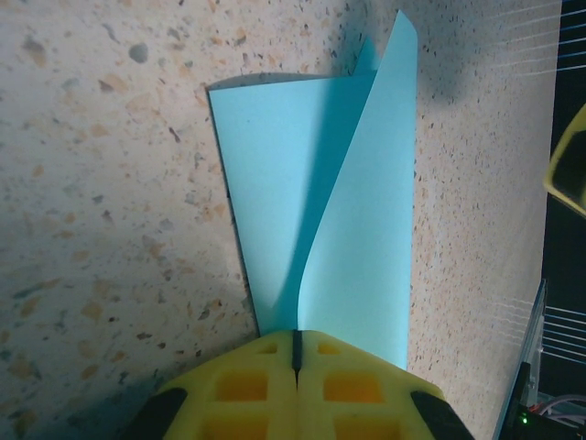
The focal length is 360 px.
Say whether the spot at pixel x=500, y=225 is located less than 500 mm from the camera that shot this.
yes
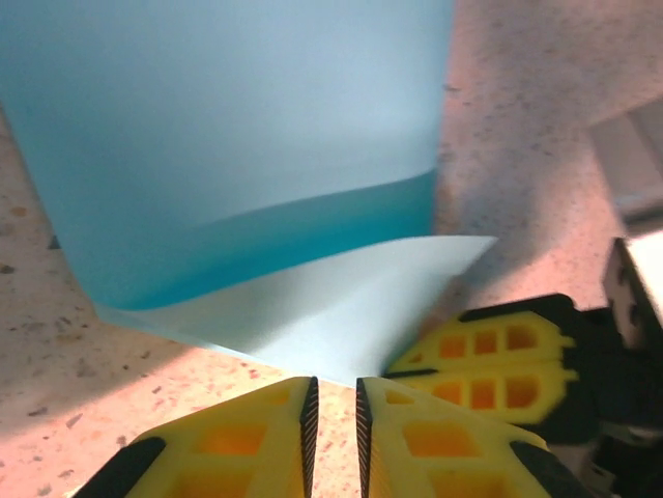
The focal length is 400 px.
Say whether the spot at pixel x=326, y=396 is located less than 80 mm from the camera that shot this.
no
